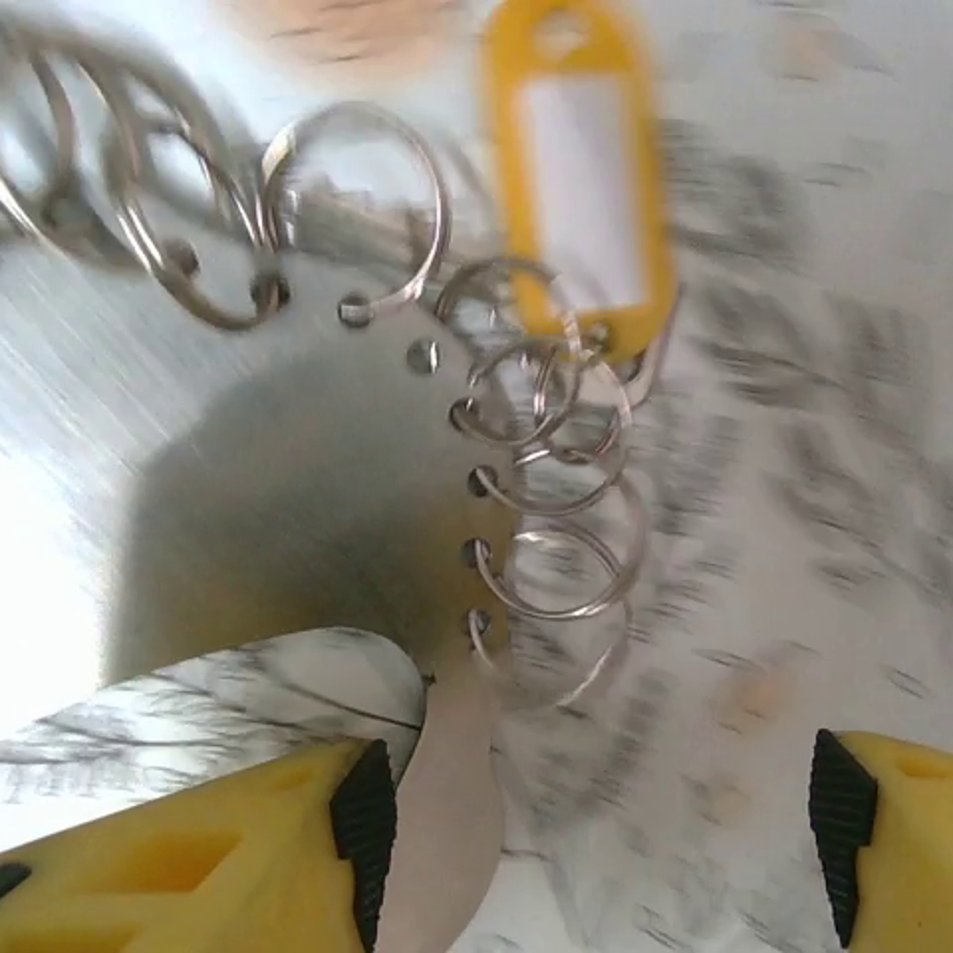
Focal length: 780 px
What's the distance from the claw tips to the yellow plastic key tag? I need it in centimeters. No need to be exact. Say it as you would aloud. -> Eight centimetres.
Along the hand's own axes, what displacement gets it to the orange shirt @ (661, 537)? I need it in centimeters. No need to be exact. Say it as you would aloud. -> Not found.
